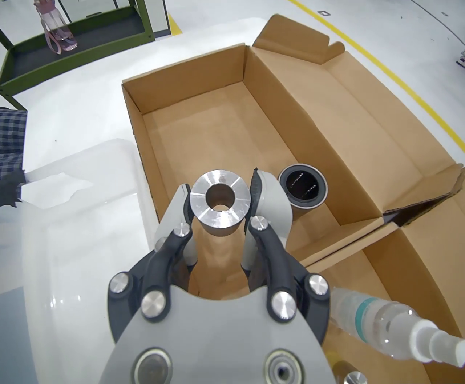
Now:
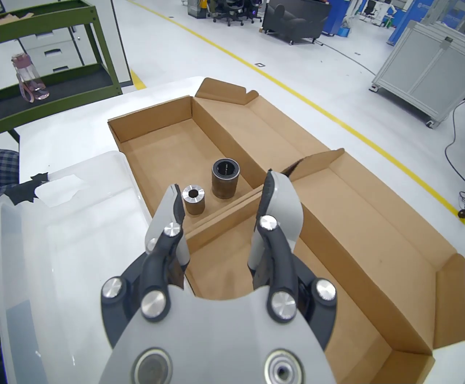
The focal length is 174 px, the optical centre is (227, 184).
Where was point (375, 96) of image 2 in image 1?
[462, 72]
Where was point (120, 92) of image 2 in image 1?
[154, 42]
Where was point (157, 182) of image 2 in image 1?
[187, 181]
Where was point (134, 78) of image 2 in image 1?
[172, 26]
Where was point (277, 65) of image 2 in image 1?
[345, 15]
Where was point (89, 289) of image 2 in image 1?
[91, 326]
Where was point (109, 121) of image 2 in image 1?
[123, 83]
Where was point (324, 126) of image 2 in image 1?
hidden
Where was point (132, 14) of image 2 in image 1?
out of view
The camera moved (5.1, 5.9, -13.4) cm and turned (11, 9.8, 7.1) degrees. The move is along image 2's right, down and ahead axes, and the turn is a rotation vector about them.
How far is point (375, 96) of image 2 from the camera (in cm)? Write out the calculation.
In image 1: (462, 72)
Lens distortion: too large to triangulate
Depth by eye ≈ 217.8 cm
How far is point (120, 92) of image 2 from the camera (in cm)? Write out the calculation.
In image 1: (154, 42)
Lens distortion: too large to triangulate
Depth by eye ≈ 87.3 cm
